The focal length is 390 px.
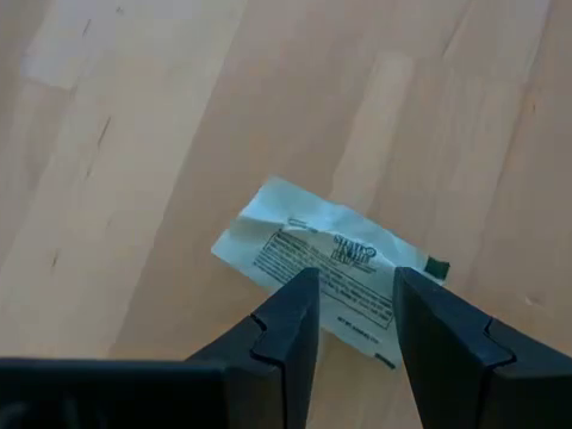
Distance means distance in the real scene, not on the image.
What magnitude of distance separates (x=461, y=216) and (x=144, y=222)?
9.4 cm

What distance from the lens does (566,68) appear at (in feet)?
0.351

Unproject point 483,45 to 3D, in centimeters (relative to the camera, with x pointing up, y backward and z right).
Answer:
(5.1, -11.2, 5.9)

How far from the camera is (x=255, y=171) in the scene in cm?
11.7

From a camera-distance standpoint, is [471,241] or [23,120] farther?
[23,120]

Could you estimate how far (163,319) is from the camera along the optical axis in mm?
114

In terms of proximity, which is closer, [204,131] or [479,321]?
[479,321]

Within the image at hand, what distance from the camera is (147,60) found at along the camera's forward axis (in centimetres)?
13.0

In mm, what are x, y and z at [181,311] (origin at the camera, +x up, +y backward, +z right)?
(-28, -114, -30)

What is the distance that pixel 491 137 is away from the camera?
0.107 meters

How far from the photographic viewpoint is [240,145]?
0.119 meters

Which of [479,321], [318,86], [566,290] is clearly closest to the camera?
[479,321]

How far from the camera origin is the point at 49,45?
13.6cm

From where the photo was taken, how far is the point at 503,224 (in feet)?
0.338

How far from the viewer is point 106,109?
0.423 feet

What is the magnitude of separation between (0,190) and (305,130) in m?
0.101

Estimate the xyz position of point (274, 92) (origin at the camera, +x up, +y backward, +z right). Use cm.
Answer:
(3.8, -12.1, -0.3)

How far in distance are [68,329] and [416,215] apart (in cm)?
10.8

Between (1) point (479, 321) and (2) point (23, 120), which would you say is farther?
(2) point (23, 120)

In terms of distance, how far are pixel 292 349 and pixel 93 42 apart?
12.6cm

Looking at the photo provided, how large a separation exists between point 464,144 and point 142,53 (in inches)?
4.20

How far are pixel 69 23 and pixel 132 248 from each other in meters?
0.083

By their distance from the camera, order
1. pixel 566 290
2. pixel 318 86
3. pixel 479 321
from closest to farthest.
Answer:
pixel 479 321
pixel 566 290
pixel 318 86
